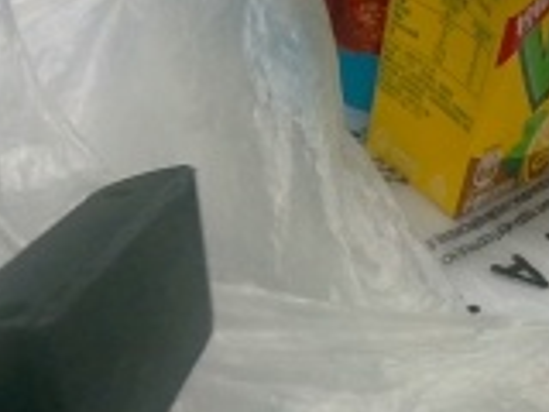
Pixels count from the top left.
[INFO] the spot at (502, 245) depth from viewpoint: 206mm
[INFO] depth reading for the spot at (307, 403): 160mm
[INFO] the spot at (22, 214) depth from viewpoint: 191mm
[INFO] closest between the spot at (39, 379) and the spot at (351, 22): the spot at (39, 379)
